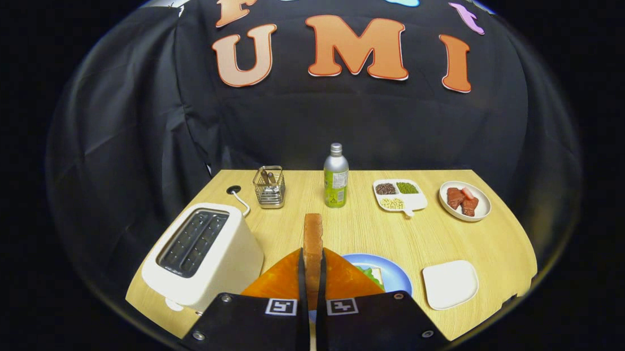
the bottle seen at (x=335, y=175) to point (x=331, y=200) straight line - 91 millimeters
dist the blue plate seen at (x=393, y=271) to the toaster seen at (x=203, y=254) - 327 millimeters
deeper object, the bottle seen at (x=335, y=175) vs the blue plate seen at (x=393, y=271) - the bottle
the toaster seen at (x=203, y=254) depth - 189 millimeters
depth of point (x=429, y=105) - 566 millimeters
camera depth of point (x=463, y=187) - 509 millimeters
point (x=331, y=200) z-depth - 500 millimeters
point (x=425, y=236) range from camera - 376 millimeters
